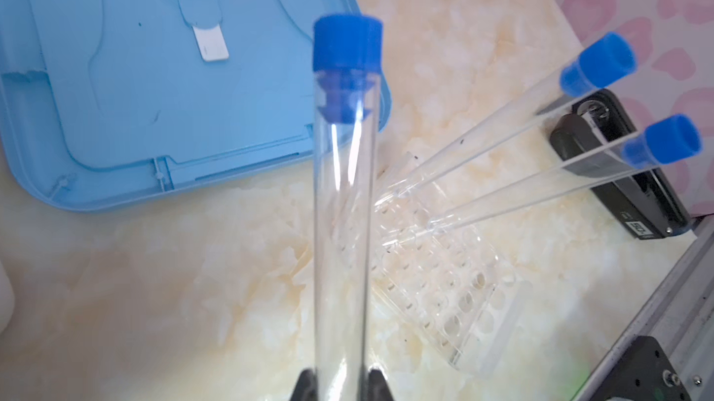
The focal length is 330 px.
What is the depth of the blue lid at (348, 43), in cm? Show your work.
Actual size ≈ 1.4 cm
Opposite edges: (313, 42), (381, 44)
Size in pixels = √((381 - 313)² + (44 - 42)²) = 68 px
Distance = focal length × actual size / size in pixels = 330 × 1.4 / 68 = 6.8 cm
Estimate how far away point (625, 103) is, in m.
0.44
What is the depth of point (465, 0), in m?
0.35
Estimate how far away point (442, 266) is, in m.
0.26
